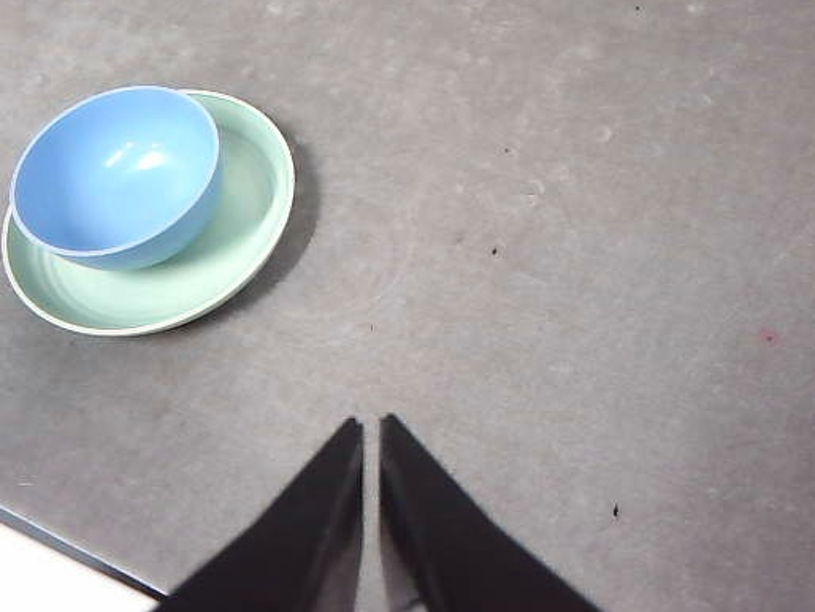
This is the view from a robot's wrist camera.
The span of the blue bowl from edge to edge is 13.7 cm.
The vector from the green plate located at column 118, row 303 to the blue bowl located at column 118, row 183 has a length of 9.2 cm.
